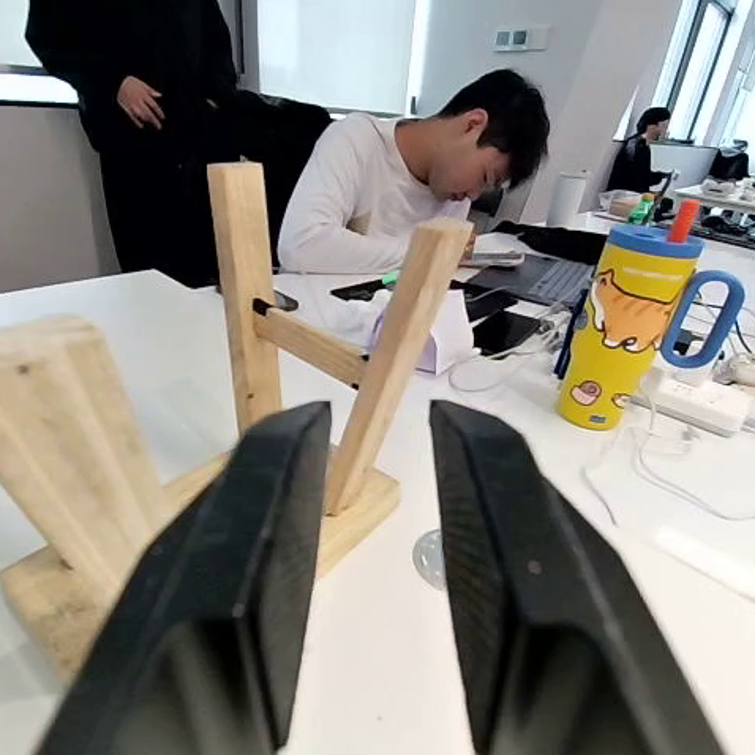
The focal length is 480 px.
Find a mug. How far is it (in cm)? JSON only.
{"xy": [645, 288], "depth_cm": 44.4}
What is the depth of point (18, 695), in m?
0.253
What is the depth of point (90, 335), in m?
0.171
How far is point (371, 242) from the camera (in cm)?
95.6
